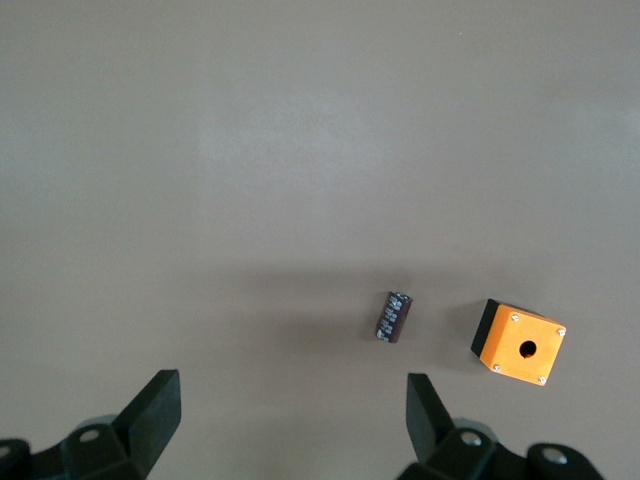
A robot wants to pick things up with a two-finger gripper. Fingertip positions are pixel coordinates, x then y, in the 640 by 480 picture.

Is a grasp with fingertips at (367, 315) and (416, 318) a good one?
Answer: Yes

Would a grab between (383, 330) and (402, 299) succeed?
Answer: No

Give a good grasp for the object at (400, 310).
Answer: [[375, 309], [409, 320]]

